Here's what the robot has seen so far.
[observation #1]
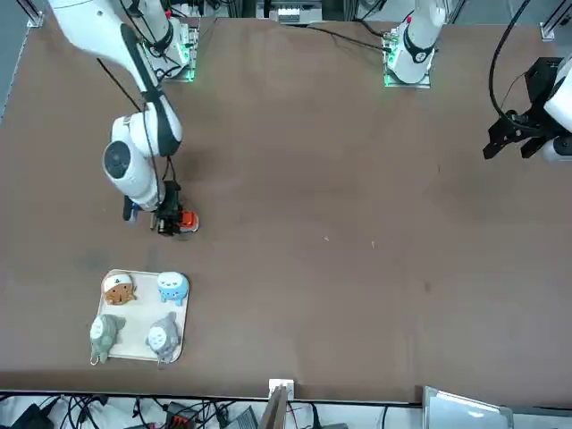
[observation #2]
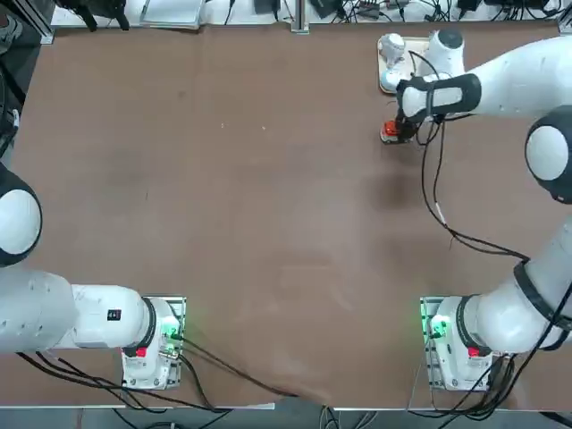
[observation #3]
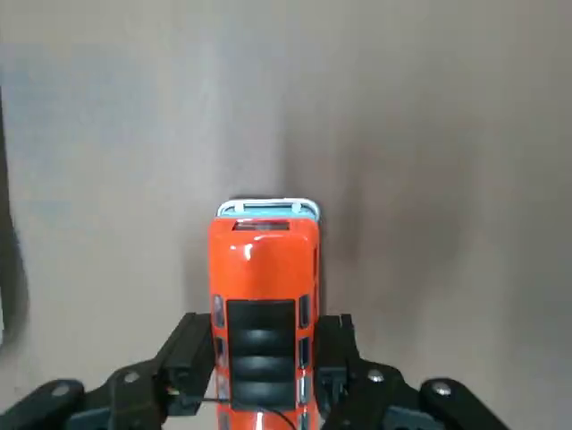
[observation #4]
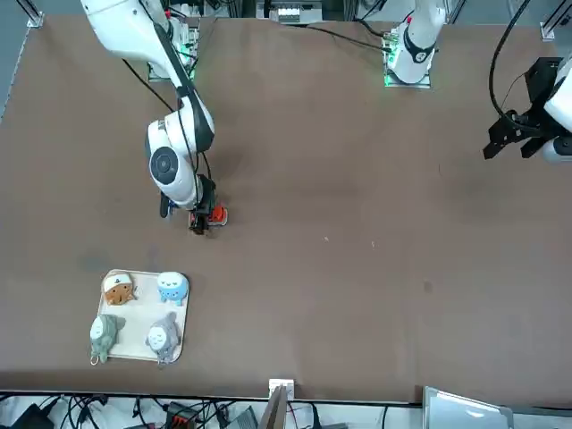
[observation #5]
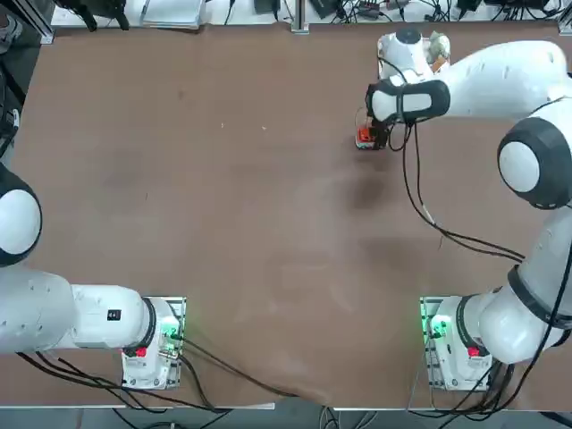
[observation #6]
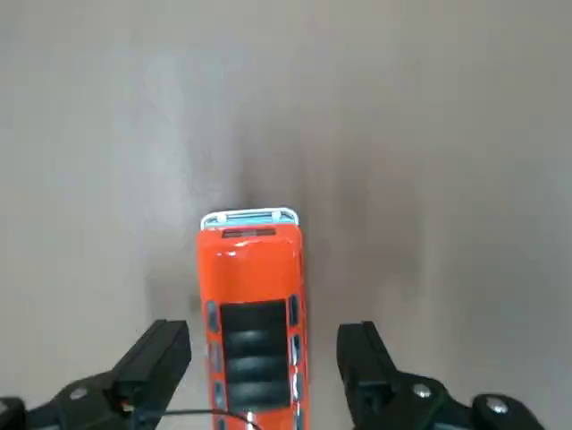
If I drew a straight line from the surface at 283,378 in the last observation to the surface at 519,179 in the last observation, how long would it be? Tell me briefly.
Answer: I get 16.8 cm.
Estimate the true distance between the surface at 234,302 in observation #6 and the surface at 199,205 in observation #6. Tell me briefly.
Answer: Around 6.6 cm, point to point.
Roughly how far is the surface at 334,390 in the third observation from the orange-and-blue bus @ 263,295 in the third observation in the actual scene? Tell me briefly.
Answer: ~4.1 cm
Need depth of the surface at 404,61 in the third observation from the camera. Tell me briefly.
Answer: The surface at 404,61 in the third observation sits about 16.7 cm away.
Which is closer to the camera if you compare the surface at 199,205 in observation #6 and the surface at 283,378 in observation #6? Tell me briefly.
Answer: The surface at 283,378 in observation #6 sits closer.
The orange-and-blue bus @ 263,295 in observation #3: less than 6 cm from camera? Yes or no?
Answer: No.
